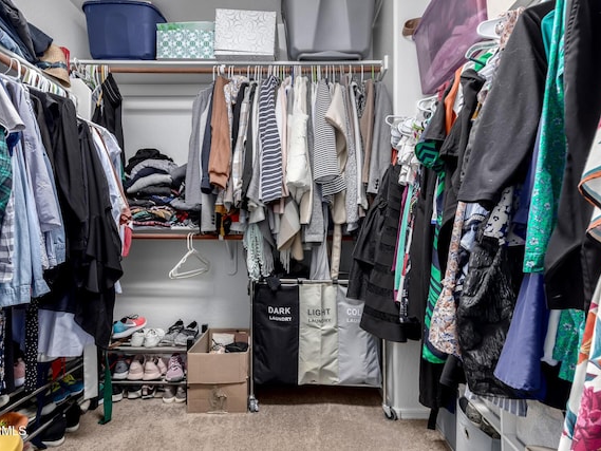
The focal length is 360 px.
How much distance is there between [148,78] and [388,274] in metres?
1.94

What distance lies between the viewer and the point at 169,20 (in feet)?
7.86

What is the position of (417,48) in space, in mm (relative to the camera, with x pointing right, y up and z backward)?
(574, 871, -1775)

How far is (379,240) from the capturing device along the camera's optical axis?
5.41 ft

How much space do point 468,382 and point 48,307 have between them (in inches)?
60.4

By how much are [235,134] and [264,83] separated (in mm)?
329

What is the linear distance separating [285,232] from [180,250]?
3.00 ft

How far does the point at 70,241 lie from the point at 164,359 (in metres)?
1.15

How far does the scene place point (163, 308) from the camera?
2.41m

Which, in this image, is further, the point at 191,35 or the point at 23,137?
the point at 191,35

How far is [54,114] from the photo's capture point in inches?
53.7

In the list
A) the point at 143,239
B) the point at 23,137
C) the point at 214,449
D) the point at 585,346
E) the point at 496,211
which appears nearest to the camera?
the point at 585,346

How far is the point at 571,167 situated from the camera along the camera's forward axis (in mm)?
538

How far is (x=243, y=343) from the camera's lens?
2137mm

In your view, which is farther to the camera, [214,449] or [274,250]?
[274,250]

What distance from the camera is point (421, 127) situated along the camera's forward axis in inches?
56.0

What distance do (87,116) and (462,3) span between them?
177 cm

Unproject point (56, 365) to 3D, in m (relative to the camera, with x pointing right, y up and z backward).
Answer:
(-1.12, -0.65, -1.61)

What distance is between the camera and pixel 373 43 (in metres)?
2.40

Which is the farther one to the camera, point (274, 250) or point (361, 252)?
point (274, 250)

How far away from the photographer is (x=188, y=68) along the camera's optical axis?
6.85 feet

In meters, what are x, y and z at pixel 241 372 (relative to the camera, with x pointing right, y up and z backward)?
(-0.31, -0.77, -1.87)

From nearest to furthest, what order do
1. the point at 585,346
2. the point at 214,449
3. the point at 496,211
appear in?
the point at 585,346 → the point at 496,211 → the point at 214,449
